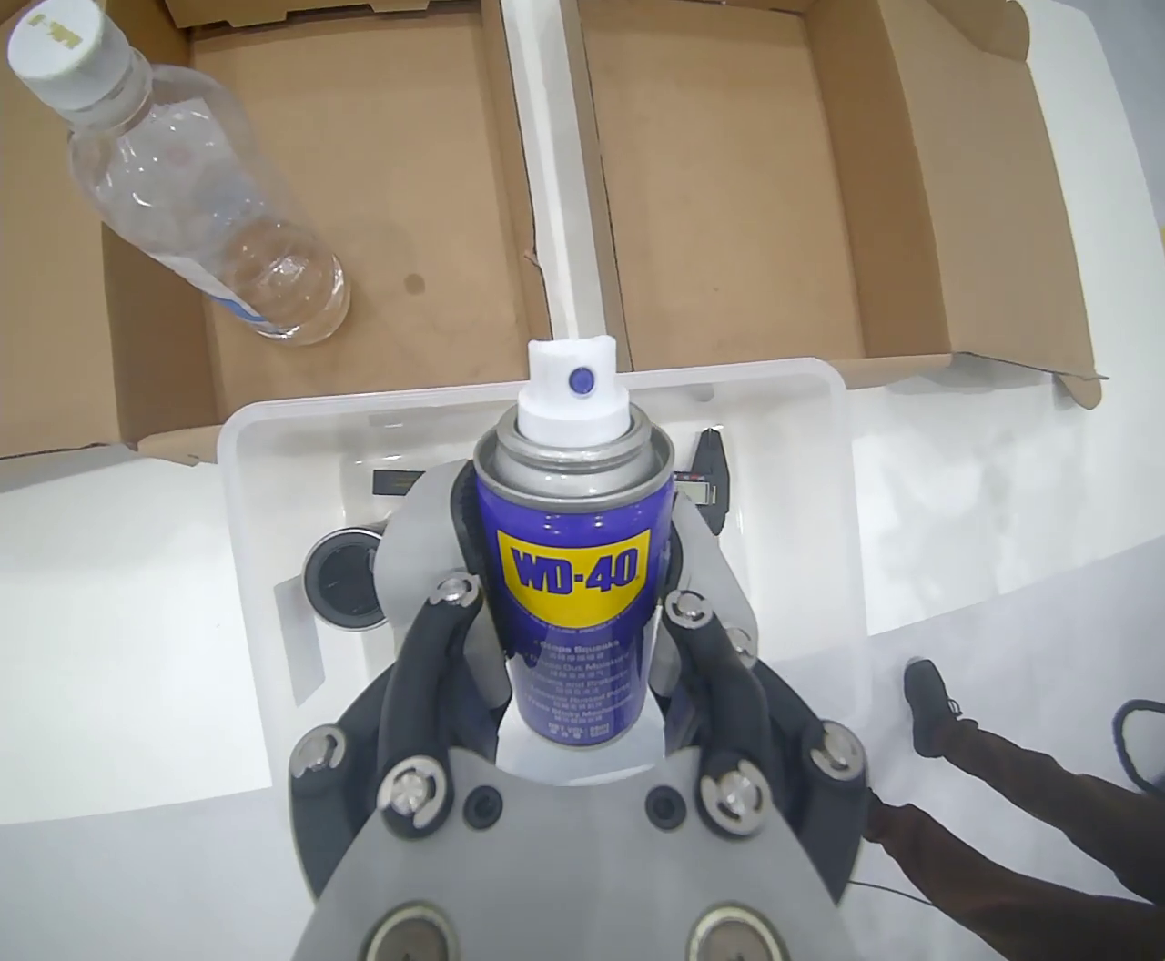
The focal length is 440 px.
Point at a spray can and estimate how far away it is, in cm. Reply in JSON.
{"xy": [572, 469], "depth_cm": 8.7}
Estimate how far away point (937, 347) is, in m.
0.273
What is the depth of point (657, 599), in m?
0.114
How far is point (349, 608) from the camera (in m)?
0.213
